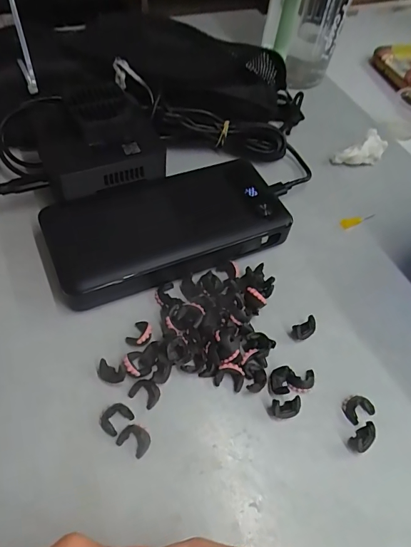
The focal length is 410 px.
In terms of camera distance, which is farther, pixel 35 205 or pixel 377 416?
pixel 35 205

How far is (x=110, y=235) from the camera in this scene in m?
0.303

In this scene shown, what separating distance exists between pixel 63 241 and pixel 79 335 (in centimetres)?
7.8

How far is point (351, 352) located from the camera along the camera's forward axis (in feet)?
0.817

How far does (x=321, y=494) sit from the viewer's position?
0.669 feet

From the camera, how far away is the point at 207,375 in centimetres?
23.1

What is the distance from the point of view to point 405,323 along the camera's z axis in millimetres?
267

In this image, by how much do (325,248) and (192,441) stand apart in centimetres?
16.3

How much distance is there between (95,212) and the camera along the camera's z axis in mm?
282

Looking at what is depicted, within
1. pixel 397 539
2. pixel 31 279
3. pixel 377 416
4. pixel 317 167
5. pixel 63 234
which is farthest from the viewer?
pixel 317 167

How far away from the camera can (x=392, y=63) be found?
465 mm

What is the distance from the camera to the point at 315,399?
231 mm

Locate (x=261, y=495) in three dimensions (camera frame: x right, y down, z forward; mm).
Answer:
(28, 109, 201)

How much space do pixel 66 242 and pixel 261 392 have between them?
165 millimetres

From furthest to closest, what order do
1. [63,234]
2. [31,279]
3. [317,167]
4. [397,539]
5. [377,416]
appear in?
[317,167] → [63,234] → [31,279] → [377,416] → [397,539]

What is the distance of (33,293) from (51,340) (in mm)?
35

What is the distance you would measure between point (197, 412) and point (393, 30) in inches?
24.05

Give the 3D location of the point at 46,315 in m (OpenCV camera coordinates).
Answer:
(-0.095, 0.025, 0.245)

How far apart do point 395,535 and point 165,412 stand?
12.5 centimetres

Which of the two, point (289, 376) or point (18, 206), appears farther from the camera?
point (18, 206)

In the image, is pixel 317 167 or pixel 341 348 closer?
pixel 341 348

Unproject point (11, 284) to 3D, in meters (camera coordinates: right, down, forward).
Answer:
(-0.119, 0.007, 0.251)

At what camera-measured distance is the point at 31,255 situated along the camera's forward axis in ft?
0.865
